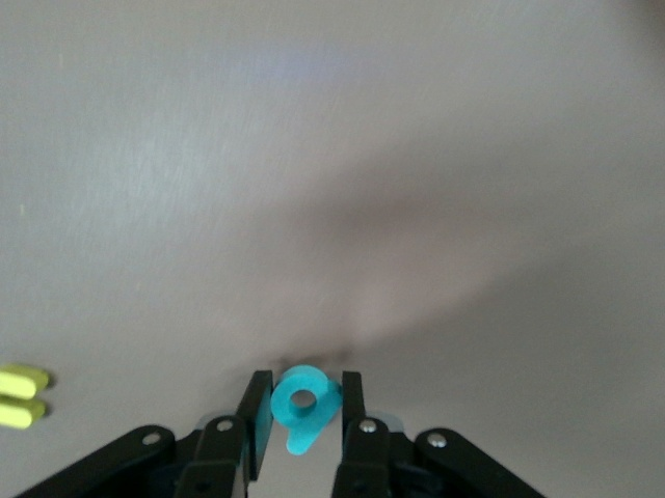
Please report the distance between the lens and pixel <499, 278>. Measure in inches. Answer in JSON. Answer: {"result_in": 6.3}
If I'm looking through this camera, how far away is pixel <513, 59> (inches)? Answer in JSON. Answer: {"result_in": 5.8}
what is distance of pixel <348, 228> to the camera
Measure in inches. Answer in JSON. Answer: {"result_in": 6.2}
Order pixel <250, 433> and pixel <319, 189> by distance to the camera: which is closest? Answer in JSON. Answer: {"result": "pixel <250, 433>"}
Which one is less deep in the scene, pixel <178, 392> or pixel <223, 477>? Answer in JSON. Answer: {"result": "pixel <223, 477>"}
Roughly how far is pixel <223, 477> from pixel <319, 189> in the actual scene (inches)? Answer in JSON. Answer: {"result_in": 4.0}
